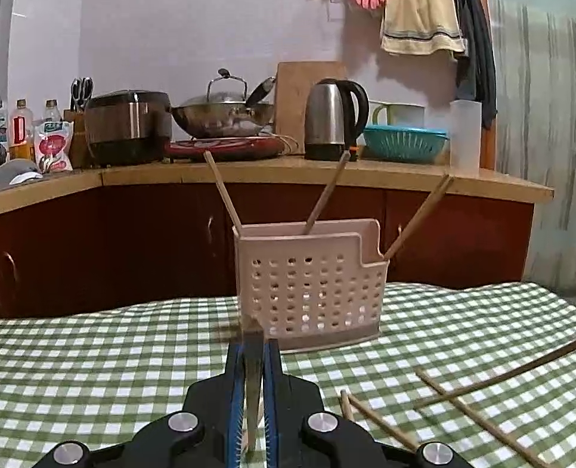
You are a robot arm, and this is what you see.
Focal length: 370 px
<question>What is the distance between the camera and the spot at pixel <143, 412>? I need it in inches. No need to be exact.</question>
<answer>12 in</answer>
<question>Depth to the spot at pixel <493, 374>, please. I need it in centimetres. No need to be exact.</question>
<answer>37 cm</answer>
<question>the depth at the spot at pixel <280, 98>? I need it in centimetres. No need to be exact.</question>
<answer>127 cm</answer>
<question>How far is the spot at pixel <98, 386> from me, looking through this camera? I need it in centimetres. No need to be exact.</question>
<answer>33 cm</answer>
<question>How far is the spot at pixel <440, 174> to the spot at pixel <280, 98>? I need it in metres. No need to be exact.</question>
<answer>0.73 m</answer>
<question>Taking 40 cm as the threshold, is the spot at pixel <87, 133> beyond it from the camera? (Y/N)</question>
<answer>Y</answer>
